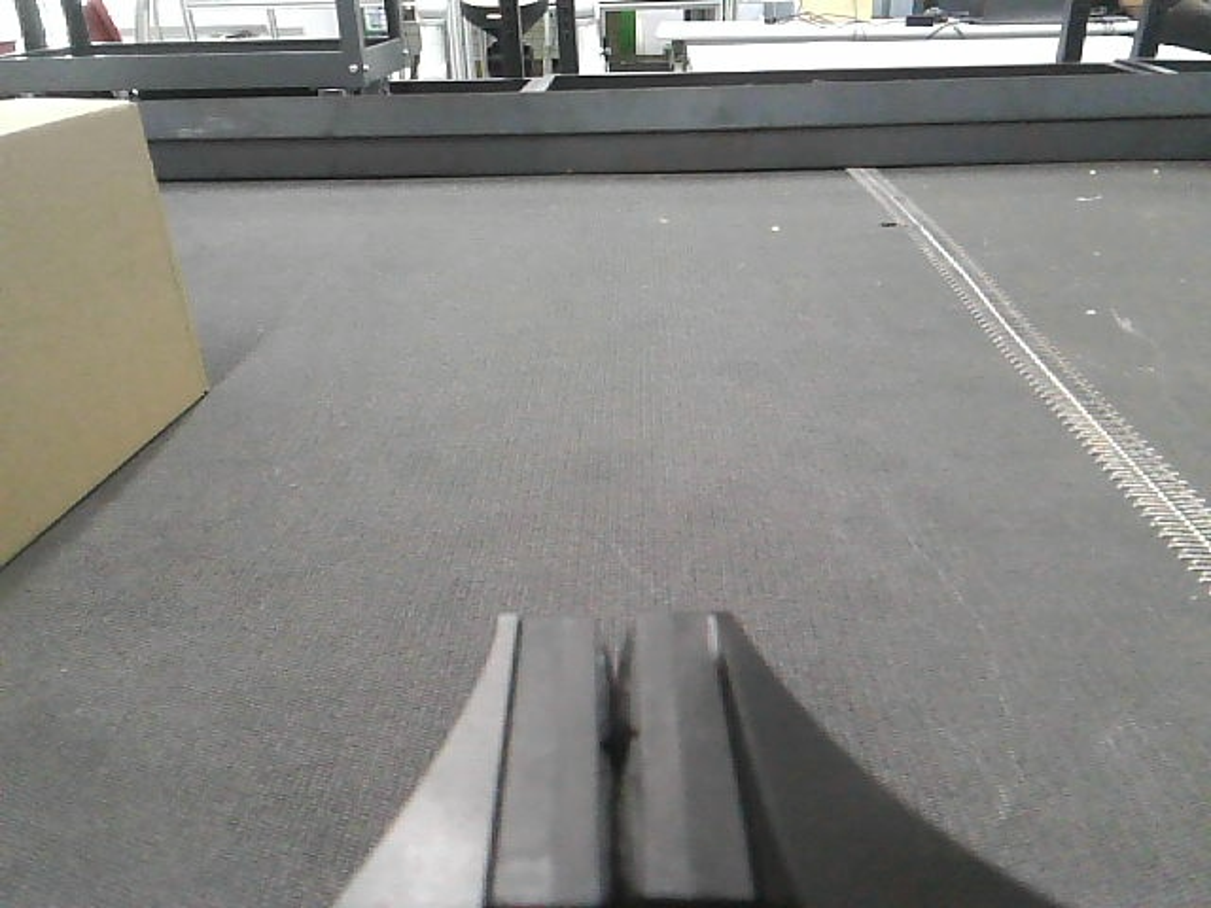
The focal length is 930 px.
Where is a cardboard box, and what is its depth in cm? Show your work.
Location: (99, 341)
Edges: (103, 101), (103, 479)
Apparent span = 479 − 101 = 378 px
Real span ≈ 17.5 cm
Depth = focal length × real span ÷ apparent span = 930 × 17.5 ÷ 378 = 43.1 cm
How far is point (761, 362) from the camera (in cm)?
53.3
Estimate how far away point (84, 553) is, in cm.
38.6
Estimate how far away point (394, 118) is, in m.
0.93
